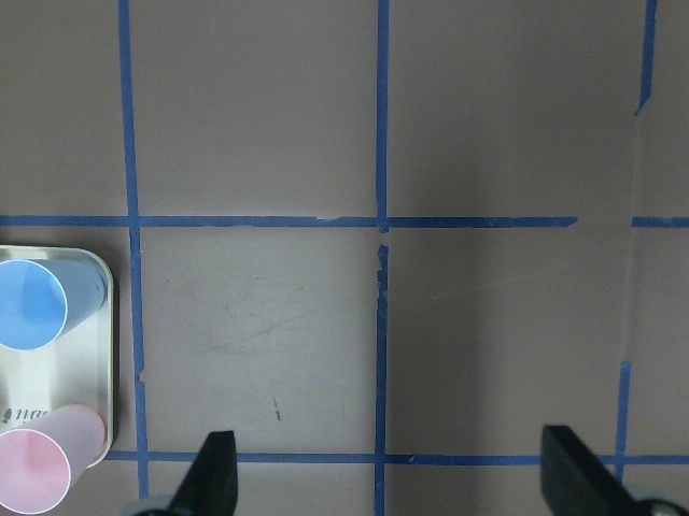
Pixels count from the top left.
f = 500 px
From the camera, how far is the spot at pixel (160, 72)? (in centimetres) Approx. 47.0 cm
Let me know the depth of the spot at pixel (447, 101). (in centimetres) Approx. 46.9 cm
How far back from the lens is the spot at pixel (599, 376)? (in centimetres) Approx. 49.5 cm
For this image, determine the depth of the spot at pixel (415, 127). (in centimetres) Approx. 47.2 cm
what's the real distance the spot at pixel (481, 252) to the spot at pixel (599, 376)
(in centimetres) Approx. 17.3 cm
